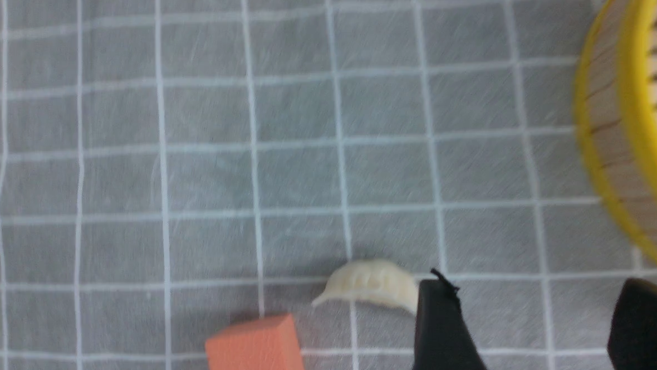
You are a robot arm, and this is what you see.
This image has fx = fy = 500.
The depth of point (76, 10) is 276 mm.
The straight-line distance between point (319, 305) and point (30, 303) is 147 mm.
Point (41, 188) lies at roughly 266 mm from the camera.
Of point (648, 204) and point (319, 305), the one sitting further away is point (319, 305).
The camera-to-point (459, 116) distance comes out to 249 mm.
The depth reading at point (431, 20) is 256 mm.
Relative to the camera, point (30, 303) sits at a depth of 259 mm.
